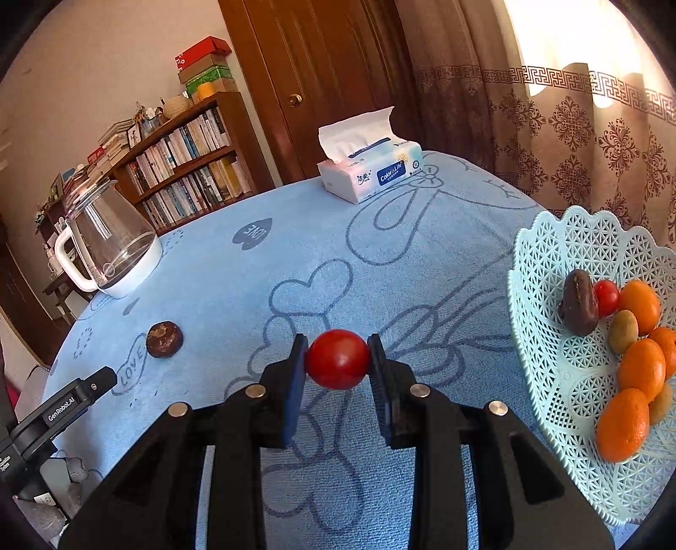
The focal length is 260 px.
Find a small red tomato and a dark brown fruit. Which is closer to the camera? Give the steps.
Small red tomato: at (336, 359), depth ≈ 10.3 cm
Dark brown fruit: at (165, 336), depth ≈ 20.0 cm
Comparison: 10.3 < 20.0
Closer to the camera: small red tomato
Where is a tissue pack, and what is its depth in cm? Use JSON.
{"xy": [369, 159], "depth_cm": 30.5}
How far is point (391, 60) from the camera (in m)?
0.900
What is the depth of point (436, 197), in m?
0.279
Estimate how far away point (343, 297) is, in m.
0.205
